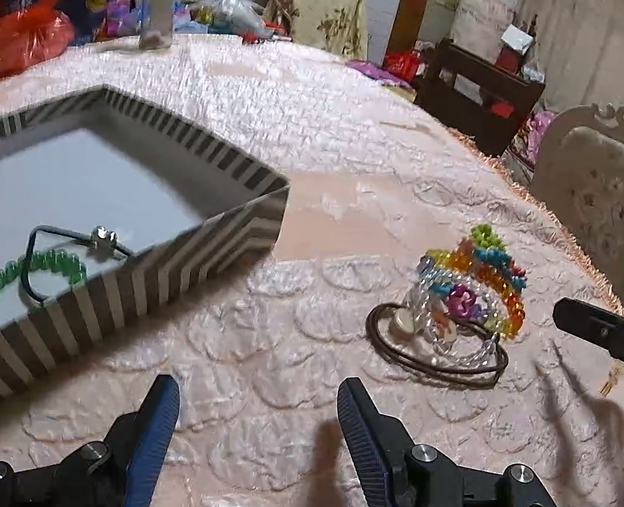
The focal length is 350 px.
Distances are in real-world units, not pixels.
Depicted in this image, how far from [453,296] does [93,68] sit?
1.951ft

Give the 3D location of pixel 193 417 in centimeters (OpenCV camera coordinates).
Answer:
(-4.2, 5.9, 11.1)

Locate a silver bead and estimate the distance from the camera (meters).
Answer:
(104, 238), 0.155 meters

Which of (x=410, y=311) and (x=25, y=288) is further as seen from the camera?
(x=410, y=311)

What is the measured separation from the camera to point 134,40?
60.6 cm

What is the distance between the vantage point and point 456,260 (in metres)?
0.23

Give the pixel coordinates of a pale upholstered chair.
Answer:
(615, 198)

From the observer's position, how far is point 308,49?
79.1 cm

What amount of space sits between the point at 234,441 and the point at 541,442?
0.16 meters

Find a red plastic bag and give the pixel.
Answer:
(22, 41)

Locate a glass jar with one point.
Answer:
(159, 9)

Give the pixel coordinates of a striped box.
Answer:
(90, 317)

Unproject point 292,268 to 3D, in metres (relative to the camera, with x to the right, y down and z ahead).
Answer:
(-0.010, 0.008, 0.181)

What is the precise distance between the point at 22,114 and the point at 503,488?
362mm

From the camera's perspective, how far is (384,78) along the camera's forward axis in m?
2.54

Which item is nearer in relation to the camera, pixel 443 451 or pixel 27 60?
pixel 443 451

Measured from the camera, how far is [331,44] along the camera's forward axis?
9.129 feet

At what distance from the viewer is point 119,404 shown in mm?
105

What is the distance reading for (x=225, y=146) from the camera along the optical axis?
192 millimetres

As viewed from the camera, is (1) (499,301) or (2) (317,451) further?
(1) (499,301)

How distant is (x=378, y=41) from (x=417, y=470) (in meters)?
3.77

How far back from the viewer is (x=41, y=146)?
22.3 centimetres

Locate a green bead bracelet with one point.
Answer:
(28, 283)
